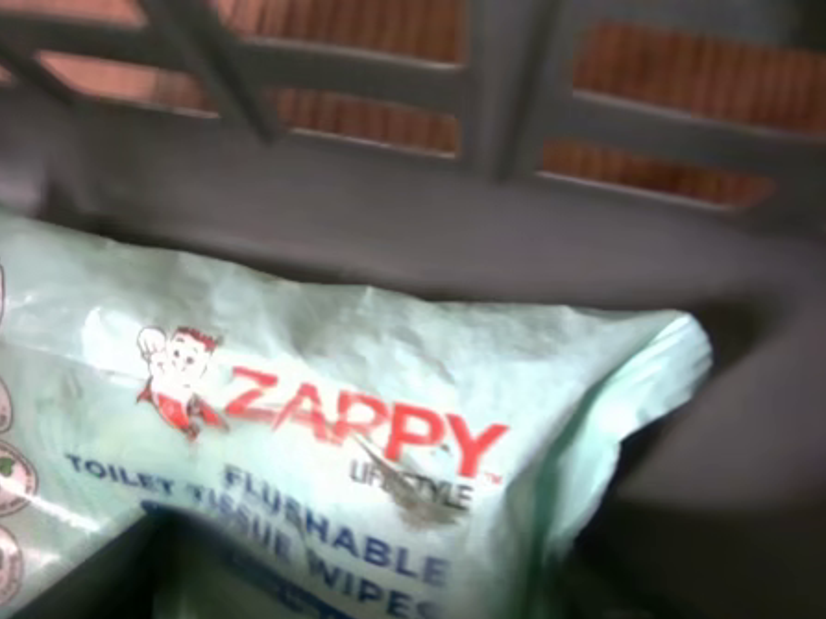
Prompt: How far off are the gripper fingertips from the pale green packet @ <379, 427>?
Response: My estimate: 3.4 cm.

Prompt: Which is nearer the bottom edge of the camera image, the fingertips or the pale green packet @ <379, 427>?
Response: The fingertips are closer to the bottom edge than the pale green packet @ <379, 427>.

